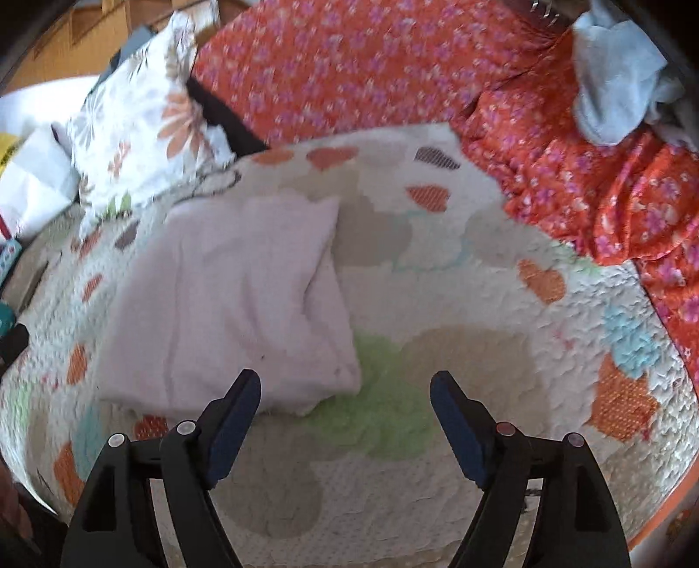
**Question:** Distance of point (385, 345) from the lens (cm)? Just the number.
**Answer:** 20.0

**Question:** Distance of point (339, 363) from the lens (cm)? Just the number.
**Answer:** 16.1

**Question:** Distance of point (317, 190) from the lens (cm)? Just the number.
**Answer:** 33.3

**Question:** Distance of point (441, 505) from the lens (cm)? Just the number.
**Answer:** 12.0

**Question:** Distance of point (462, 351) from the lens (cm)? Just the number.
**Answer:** 18.7

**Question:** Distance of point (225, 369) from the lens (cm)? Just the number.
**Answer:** 15.9

